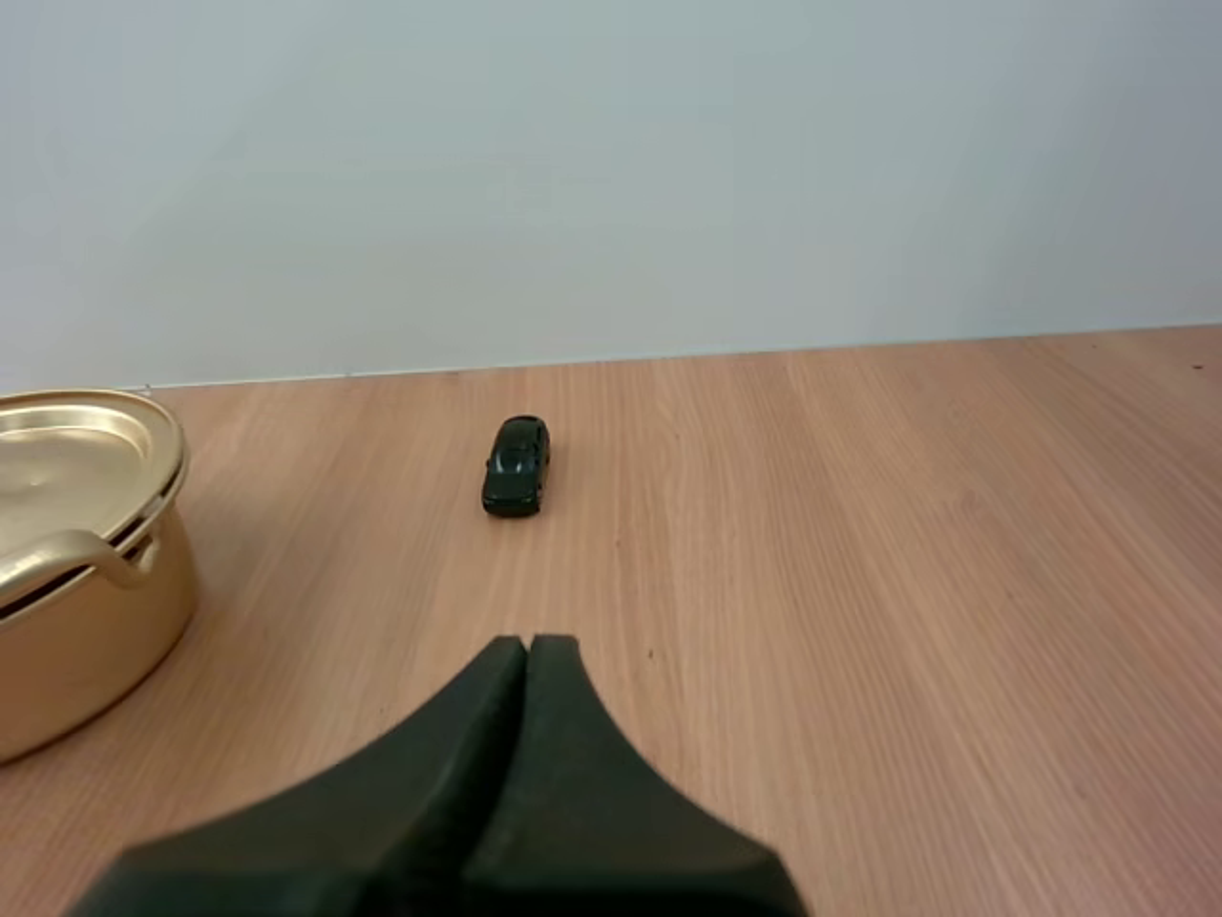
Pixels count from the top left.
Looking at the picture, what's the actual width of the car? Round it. 0.03 meters
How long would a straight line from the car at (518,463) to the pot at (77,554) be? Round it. 0.19 meters
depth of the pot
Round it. 0.22 meters
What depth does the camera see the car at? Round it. 0.36 meters
